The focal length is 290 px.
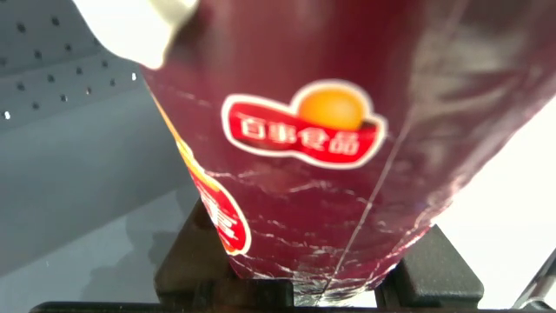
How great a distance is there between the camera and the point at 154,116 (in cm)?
30.8

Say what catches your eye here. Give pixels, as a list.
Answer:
- can (347, 174)

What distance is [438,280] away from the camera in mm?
68

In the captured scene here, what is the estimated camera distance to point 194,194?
26.9 cm

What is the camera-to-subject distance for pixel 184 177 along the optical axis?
27.6cm

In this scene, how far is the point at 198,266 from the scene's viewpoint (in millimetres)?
72

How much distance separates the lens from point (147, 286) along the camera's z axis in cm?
21.4

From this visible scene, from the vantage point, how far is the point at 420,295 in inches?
2.58

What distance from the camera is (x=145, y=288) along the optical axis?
0.21 meters
